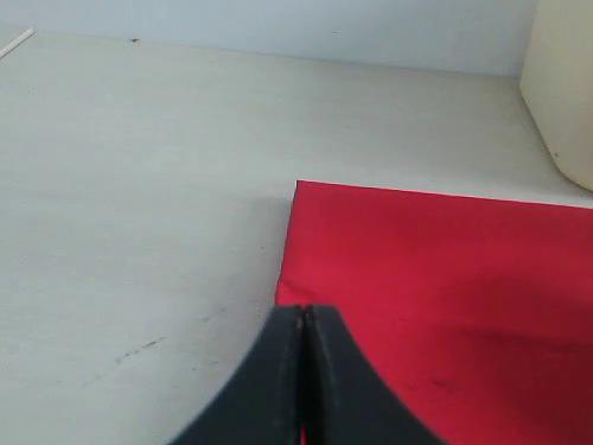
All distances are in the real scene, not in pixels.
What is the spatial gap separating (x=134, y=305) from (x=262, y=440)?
11.72 inches

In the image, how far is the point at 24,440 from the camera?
11.20 inches

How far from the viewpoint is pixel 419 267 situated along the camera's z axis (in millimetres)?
374

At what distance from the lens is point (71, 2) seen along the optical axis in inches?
25.86

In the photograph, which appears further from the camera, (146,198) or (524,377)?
(146,198)

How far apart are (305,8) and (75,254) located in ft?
1.277

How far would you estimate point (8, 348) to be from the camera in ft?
1.069

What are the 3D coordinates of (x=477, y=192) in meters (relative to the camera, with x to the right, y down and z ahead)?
(0.146, -0.024, 0.471)

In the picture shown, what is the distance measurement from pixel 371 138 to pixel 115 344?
11.82 inches

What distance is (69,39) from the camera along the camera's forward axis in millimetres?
670

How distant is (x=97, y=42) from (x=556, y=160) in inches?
19.92

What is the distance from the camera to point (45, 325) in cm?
33.9

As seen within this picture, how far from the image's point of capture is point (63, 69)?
60.6cm

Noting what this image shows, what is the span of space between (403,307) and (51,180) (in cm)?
28.3

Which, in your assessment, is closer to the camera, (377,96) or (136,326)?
(136,326)

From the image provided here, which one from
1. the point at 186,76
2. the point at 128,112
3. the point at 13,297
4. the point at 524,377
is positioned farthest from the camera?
the point at 186,76

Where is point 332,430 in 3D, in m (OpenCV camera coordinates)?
(0.005, 0.026, 0.075)

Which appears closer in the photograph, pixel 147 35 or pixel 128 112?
pixel 128 112

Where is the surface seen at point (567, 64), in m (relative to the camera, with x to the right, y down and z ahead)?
(0.226, -0.132, 0.482)

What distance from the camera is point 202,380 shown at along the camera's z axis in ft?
1.029

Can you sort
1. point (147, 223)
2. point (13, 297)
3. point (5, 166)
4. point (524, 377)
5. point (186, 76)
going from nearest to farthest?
point (524, 377) < point (13, 297) < point (147, 223) < point (5, 166) < point (186, 76)

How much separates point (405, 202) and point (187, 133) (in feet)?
0.686

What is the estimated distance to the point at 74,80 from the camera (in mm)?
588
